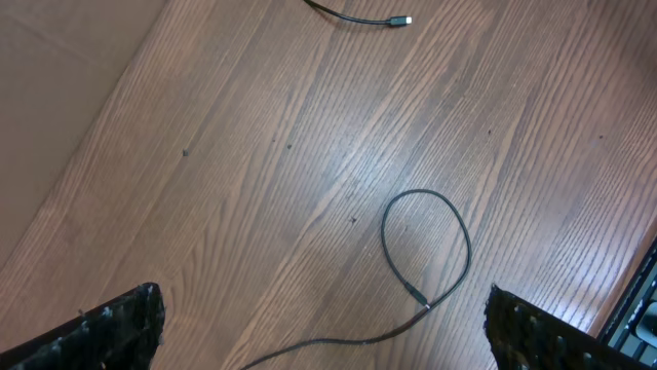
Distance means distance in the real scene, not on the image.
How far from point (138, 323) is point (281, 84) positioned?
0.437 m

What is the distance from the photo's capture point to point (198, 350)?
1.503 feet

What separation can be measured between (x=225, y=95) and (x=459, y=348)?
46.8 centimetres

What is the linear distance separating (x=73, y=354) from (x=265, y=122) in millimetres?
435

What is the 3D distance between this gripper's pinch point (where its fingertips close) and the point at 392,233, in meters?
0.353

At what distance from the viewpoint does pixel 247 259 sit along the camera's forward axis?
0.461 metres

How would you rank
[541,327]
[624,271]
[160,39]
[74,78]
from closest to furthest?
[541,327] → [624,271] → [74,78] → [160,39]

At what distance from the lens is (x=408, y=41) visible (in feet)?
1.510

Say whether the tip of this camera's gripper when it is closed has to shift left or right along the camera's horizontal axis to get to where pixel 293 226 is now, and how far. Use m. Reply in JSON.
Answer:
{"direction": "left", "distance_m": 0.049}

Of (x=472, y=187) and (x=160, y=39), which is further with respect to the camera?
(x=160, y=39)

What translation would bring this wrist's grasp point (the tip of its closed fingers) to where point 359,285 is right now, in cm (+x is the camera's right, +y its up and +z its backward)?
(4.0, -9.6, -34.1)

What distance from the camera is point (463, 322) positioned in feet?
1.358

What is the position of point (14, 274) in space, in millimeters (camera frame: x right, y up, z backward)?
(-488, -138, -513)

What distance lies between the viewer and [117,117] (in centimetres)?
51.5

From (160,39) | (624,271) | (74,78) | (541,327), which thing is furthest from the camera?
(160,39)

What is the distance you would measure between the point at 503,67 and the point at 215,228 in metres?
0.450

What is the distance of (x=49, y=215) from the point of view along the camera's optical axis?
0.514 m

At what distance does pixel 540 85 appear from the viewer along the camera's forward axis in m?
0.429

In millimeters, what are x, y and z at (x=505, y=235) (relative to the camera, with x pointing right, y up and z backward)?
(221, -63, -417)

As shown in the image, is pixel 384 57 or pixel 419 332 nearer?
pixel 419 332

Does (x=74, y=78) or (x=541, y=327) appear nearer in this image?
(x=541, y=327)

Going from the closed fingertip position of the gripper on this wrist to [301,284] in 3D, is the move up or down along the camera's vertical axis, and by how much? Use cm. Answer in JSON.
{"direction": "down", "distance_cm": 9.8}

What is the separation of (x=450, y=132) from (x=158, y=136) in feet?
1.383

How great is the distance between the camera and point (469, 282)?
418 millimetres

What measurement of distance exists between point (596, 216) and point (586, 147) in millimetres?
86

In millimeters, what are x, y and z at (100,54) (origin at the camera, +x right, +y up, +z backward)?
(-332, 189, -477)

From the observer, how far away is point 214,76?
498 millimetres
